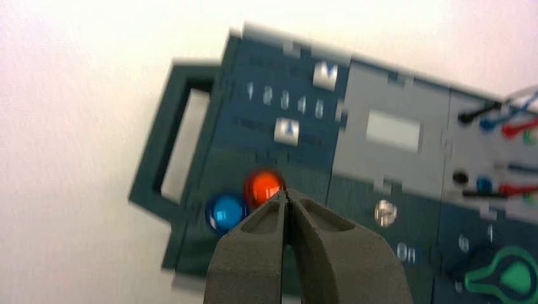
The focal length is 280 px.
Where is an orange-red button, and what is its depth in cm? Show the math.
Position in the image: (264, 183)
Endpoints: (246, 197), (277, 173)
Size in the image = sqrt((277 - 246)^2 + (197 - 173)^2) = 39 px
Actual size ≈ 3.0 cm
Distance = focal length * actual size / size in the image = 280 * 3.0 / 39 = 21.5 cm
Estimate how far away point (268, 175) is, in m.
0.21
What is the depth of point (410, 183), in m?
0.23
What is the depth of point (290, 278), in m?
0.21
